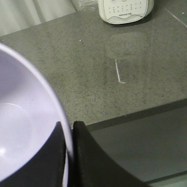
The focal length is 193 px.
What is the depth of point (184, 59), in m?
0.564
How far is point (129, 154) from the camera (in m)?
0.701
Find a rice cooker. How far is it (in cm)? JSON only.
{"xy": [125, 9], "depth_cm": 69.1}
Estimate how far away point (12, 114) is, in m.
0.165
